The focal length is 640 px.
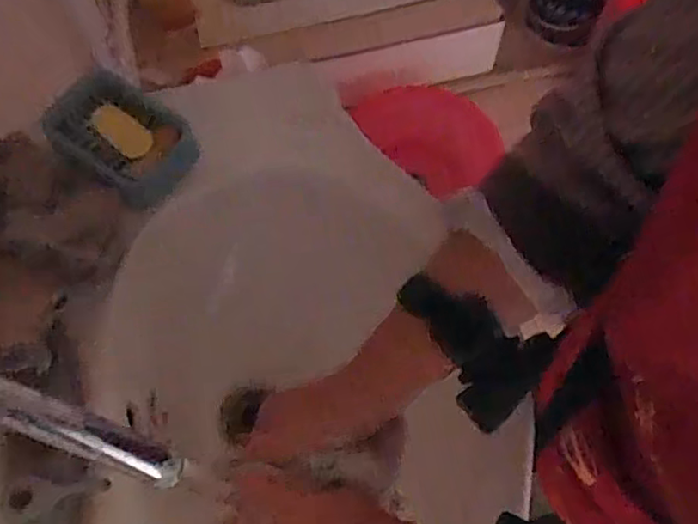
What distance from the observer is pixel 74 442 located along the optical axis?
0.869 feet

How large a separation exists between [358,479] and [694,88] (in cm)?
27.0

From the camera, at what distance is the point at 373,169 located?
1.991 ft

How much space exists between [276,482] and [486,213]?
7.77 inches

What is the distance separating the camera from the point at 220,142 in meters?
0.582

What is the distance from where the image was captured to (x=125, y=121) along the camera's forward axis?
1.902 feet

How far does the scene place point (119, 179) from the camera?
562mm

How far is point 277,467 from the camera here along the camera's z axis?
14.98 inches

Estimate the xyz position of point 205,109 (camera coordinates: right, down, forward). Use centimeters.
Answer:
(-13.2, -14.1, 58.8)

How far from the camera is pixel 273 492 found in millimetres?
370

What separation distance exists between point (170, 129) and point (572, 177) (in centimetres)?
37.6

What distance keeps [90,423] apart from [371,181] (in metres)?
0.387

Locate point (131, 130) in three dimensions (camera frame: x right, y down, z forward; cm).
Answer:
(-19.7, -12.0, 57.9)

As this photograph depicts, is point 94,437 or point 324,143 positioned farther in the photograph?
point 324,143

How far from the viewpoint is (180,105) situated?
23.08 inches

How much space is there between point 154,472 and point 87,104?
404mm

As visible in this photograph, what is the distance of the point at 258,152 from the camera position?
0.590 metres

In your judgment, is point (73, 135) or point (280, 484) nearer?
point (280, 484)

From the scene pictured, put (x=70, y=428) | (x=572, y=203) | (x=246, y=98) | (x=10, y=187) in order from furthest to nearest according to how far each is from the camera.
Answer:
1. (x=246, y=98)
2. (x=10, y=187)
3. (x=572, y=203)
4. (x=70, y=428)

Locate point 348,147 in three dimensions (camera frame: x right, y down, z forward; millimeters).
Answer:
(0, -110, 609)

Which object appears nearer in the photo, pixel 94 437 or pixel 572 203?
pixel 94 437

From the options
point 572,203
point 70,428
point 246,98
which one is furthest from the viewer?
point 246,98
